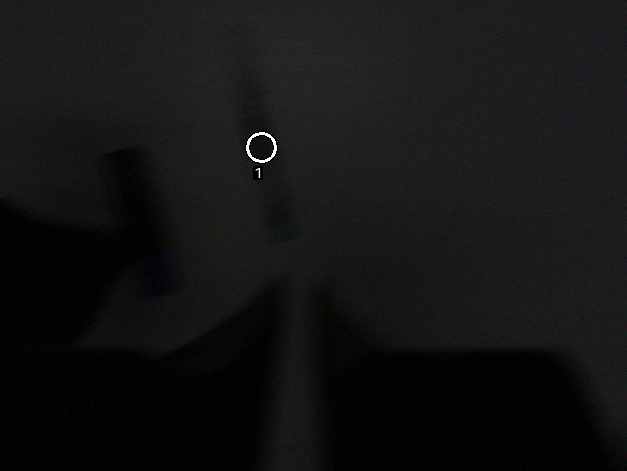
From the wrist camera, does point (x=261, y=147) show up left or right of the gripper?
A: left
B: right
A: left
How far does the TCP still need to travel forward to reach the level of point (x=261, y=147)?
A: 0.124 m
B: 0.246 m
A: 0.124 m
